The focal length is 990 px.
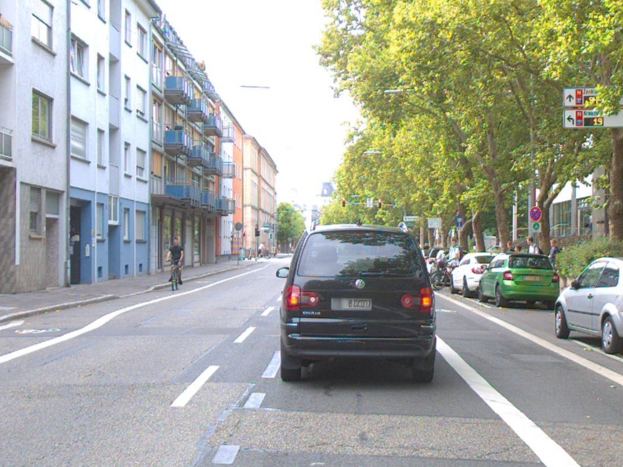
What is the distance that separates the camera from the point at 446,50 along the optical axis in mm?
27129

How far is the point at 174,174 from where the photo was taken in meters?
57.7

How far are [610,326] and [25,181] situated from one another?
787 inches

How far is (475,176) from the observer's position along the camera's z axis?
191 ft

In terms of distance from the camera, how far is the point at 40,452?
24.2 ft

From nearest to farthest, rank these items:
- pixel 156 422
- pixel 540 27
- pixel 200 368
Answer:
1. pixel 156 422
2. pixel 200 368
3. pixel 540 27

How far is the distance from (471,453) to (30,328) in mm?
12943

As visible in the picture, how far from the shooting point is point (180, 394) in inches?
393

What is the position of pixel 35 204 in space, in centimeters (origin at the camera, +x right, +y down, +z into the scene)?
(-854, -85, 3125)

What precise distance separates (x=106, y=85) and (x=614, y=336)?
96.3 feet

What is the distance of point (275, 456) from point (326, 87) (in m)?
48.2

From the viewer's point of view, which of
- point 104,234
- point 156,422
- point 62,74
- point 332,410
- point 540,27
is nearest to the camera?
point 156,422

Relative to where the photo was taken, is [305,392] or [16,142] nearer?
[305,392]

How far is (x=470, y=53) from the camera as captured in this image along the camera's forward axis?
2670 centimetres

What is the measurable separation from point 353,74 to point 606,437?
136 ft

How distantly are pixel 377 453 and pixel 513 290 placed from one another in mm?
19430

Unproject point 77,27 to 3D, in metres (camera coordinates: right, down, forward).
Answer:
(-8.29, -6.98, 35.75)

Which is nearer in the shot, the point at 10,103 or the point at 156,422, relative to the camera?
the point at 156,422

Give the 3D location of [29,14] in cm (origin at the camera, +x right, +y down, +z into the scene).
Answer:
(-840, -622, 3009)

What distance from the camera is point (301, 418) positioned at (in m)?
8.73

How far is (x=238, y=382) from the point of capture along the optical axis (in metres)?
11.0

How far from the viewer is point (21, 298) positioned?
26506 mm

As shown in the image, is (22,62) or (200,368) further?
(22,62)
